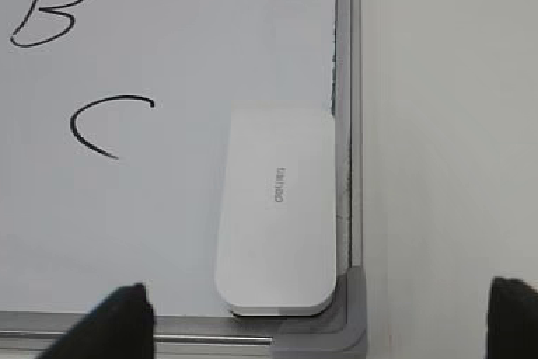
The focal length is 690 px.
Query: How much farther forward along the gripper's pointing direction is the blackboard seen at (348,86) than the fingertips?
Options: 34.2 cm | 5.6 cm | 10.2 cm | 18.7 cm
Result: 34.2 cm
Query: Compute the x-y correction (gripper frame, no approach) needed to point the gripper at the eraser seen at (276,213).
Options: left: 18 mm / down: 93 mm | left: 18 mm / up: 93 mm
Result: left: 18 mm / down: 93 mm
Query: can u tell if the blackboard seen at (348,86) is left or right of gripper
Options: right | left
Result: right
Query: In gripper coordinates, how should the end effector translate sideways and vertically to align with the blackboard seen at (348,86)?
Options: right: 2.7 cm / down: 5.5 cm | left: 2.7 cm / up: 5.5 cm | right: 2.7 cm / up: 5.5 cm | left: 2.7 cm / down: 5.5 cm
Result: right: 2.7 cm / down: 5.5 cm
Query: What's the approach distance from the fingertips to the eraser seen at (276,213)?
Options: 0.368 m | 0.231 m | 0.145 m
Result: 0.231 m
